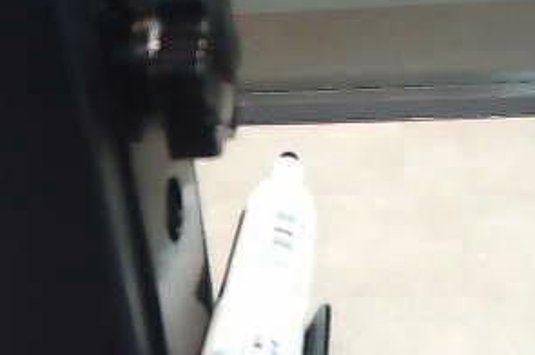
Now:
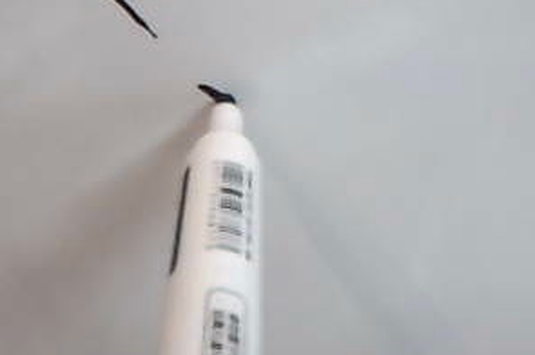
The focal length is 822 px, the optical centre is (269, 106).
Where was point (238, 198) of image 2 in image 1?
moved
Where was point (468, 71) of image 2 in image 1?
out of view
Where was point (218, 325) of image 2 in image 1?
moved
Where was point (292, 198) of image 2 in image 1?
out of view
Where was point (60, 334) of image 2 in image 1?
out of view
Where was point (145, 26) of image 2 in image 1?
out of view
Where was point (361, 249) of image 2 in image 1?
out of view
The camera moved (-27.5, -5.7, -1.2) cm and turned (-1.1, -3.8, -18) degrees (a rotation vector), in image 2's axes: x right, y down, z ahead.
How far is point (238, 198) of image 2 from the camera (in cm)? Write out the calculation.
Match in image 1: it moved, so can't triangulate
Depth by eye ≈ 14.1 cm
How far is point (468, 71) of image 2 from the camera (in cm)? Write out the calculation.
Match in image 1: out of view, so can't triangulate
Depth by eye ≈ 15.9 cm
